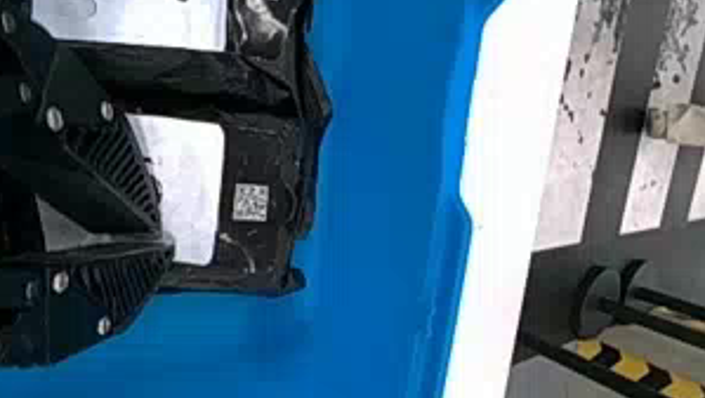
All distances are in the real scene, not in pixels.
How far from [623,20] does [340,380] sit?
6.656ft

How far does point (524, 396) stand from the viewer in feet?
6.724

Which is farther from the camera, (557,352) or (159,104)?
(557,352)

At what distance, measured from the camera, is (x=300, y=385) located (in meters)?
0.248

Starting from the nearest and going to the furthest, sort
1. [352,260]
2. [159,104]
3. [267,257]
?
1. [159,104]
2. [267,257]
3. [352,260]

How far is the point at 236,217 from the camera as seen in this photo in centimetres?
20.2

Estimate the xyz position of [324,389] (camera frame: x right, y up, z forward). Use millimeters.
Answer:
(-14, -94, 247)

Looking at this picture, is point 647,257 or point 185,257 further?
point 647,257

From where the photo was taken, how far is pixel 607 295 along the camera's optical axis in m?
2.229

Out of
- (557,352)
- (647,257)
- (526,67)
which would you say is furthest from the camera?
(647,257)

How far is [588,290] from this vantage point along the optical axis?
6.988 ft

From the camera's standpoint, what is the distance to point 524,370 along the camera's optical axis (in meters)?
2.006

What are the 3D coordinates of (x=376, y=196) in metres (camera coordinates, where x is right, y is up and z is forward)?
(0.010, 0.001, 0.233)

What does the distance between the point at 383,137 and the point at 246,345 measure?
125 mm

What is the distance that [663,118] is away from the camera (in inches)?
83.64

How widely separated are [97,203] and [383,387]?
0.494 feet

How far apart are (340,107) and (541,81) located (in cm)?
17.6

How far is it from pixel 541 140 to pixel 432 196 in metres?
0.189

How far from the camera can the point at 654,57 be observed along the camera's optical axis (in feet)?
6.838

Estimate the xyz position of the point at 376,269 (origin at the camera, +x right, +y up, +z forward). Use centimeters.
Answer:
(1.1, -3.3, 23.6)

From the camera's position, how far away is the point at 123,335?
0.741 feet

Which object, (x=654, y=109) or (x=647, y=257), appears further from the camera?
(x=647, y=257)

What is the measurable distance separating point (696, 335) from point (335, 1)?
215.2 centimetres
